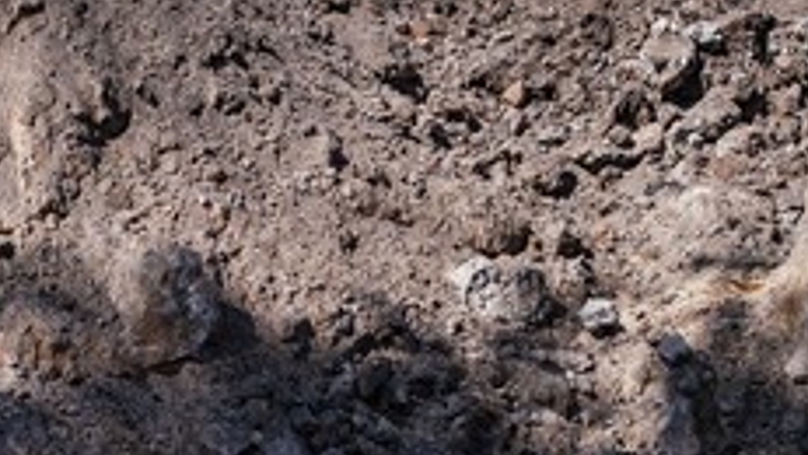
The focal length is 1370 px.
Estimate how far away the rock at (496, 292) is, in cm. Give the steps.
Edge pixels: (452, 289), (553, 297)
Real span ≈ 34.3 cm
Span in pixels = √((553 - 452)² + (297 - 289)²) = 101 px
Distance = focal length · real span / span in pixels = 1370 · 34.3 / 101 = 465.3 cm
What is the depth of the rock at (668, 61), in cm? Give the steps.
Edge pixels: (671, 29), (671, 101)
Real span ≈ 28.9 cm
Span in pixels = 101 - 29 = 72 px
Distance = focal length · real span / span in pixels = 1370 · 28.9 / 72 = 549.9 cm
